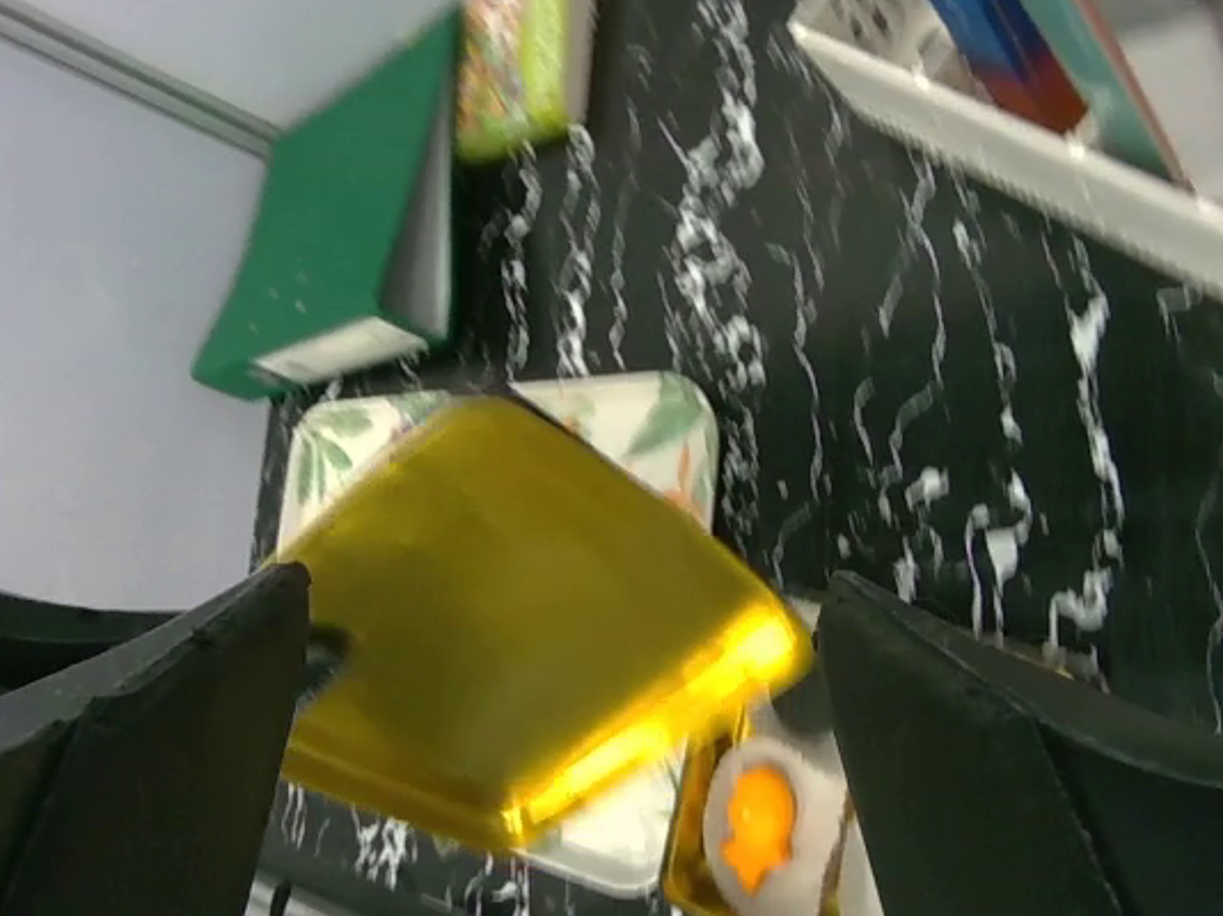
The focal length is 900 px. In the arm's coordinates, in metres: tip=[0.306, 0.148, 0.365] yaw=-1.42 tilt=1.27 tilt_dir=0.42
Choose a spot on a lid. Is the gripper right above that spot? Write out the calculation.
Lid: at (509, 626)
Where the gripper would land: (1073, 681)
Offset right in the image ~ -0.118 m
Offset up in the image ~ 0.015 m
Image right, in the arm's axes = (cos(yaw), sin(yaw)) = (cos(-1.42), sin(-1.42)) = (0.150, -0.989)
Image up, in the arm's axes = (-sin(yaw), cos(yaw)) = (0.989, 0.150)
Move = offset right * image right + offset up * image up = -0.118 * (0.150, -0.989) + 0.015 * (0.989, 0.150) = (-0.003, 0.119) m
Target = tip + move = (0.306, 0.148) + (-0.003, 0.119) = (0.303, 0.267) m
Length of the move = sqrt((-0.003)**2 + 0.119**2) = 0.119 m
Lined up (within 0.02 m)? 0.119 >= 0.02, so no
